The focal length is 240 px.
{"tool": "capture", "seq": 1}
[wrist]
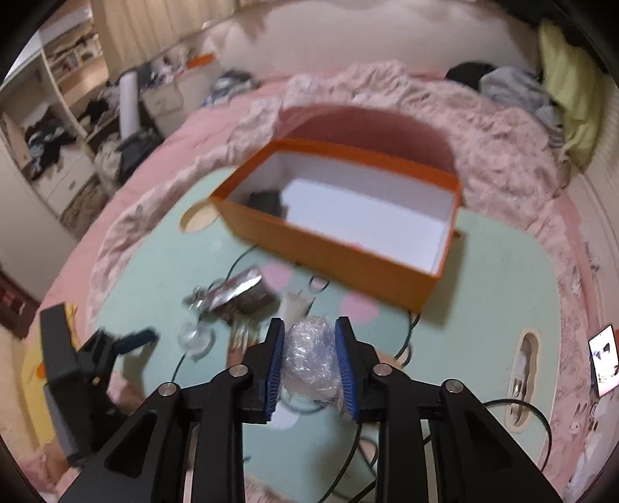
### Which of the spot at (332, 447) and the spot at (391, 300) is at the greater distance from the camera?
spot at (391, 300)

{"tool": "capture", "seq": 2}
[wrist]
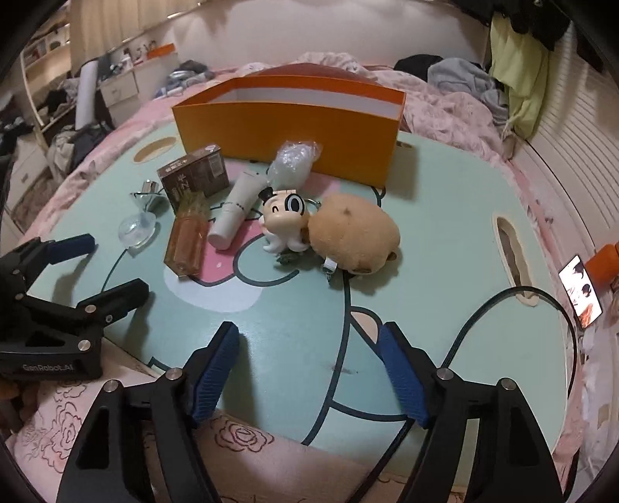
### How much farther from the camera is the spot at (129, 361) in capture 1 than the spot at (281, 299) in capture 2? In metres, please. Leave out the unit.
0.103

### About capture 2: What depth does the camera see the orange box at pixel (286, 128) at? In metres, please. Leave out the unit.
0.180

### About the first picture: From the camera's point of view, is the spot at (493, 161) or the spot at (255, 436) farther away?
spot at (493, 161)

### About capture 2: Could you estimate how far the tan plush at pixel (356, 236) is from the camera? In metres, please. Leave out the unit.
0.126

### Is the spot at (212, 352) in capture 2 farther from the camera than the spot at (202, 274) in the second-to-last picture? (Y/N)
N.

